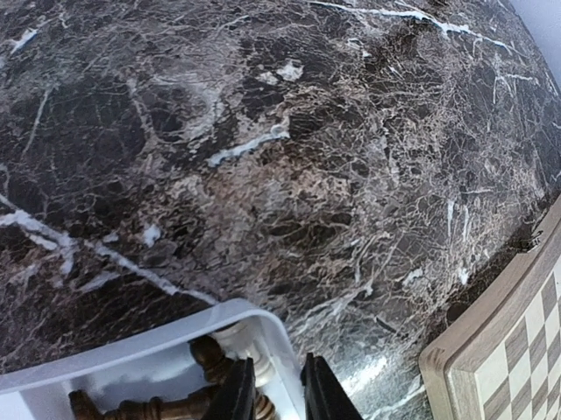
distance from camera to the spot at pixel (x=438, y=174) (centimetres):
16.9
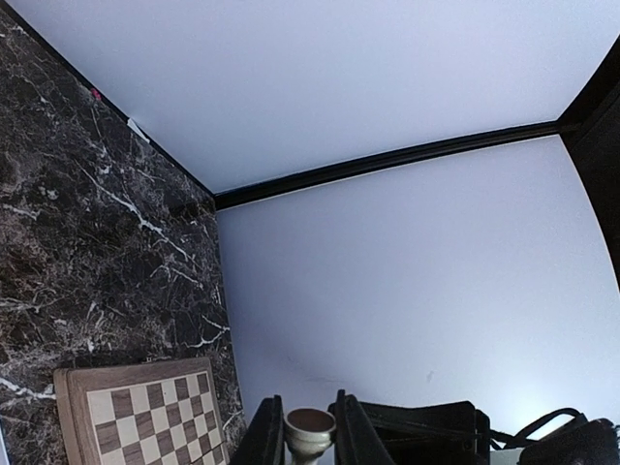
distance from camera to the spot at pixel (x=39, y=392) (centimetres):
20.5
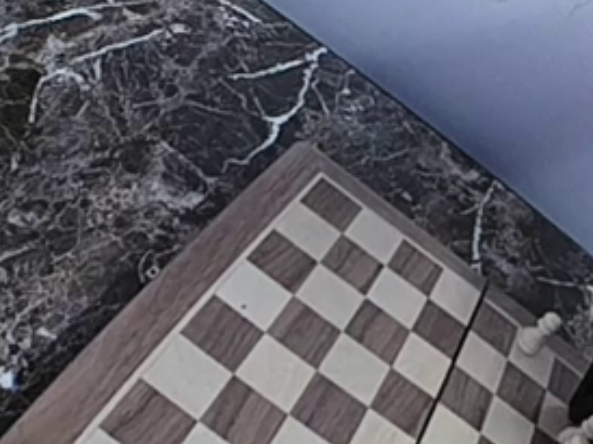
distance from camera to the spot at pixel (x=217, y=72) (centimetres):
50.7
